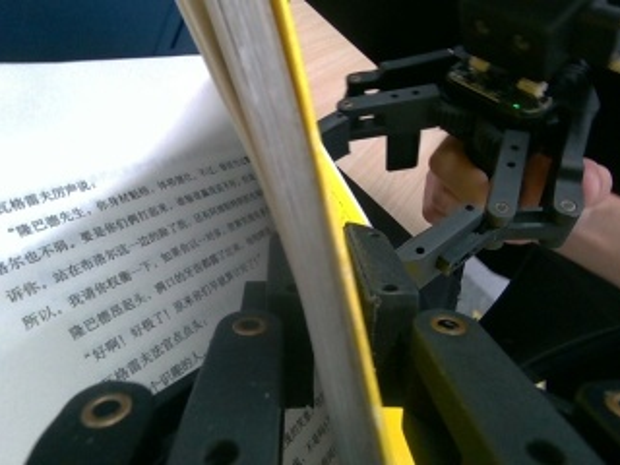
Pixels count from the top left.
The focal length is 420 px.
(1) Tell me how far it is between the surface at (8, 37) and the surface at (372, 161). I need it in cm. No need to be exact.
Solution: 29 centimetres.
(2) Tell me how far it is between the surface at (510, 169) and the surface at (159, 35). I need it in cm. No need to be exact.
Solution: 16 centimetres.
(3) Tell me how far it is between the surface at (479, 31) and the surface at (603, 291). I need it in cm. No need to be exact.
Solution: 29 centimetres.
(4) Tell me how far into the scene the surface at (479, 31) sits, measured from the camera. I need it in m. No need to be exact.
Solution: 0.19 metres.
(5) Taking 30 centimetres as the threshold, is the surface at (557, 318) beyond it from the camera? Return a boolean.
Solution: True
